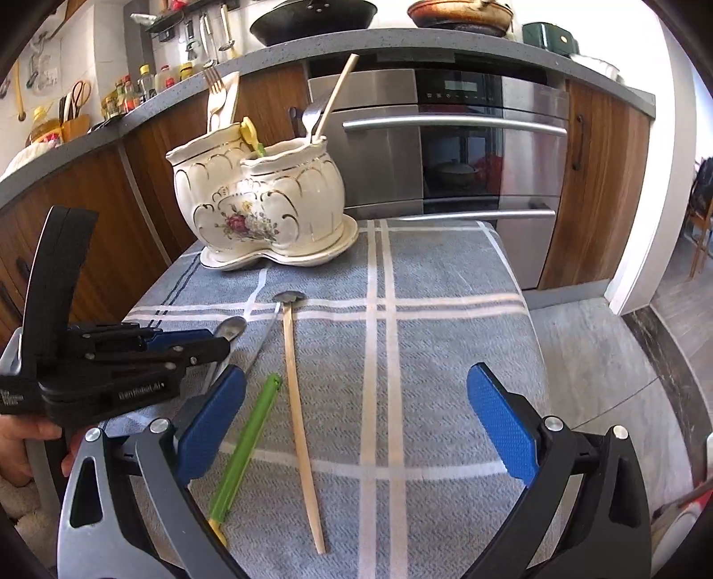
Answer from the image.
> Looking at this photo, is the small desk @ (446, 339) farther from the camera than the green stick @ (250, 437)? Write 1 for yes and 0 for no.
1
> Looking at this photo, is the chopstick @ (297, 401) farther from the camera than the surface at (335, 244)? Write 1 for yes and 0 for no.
0
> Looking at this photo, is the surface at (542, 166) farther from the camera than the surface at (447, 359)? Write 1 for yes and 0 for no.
1
